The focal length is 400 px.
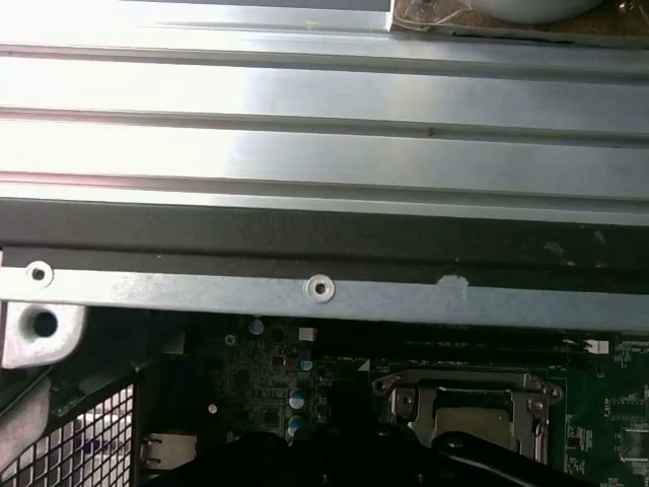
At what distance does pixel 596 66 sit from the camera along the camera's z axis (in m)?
0.247

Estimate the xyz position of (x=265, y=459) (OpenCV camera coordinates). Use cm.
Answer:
(-1.4, 5.1, 9.6)

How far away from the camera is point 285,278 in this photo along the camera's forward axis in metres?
0.070

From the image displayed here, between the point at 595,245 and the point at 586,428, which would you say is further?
the point at 586,428

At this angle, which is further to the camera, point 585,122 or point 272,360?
point 585,122

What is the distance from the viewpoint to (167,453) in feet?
0.612

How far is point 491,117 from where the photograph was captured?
247 millimetres

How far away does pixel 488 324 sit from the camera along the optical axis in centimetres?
7.0

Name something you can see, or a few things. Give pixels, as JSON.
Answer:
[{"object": "metal case wall", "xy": [325, 152]}]

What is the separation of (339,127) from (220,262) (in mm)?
195

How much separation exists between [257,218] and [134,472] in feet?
0.561

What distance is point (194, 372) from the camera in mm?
215

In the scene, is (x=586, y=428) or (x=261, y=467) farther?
(x=586, y=428)

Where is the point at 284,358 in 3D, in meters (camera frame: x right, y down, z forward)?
(-0.020, 0.059, 0.216)

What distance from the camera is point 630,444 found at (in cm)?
21.5

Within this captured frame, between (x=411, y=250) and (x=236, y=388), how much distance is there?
17.6 cm

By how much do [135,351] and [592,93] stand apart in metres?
0.290

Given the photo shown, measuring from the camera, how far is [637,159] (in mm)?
243
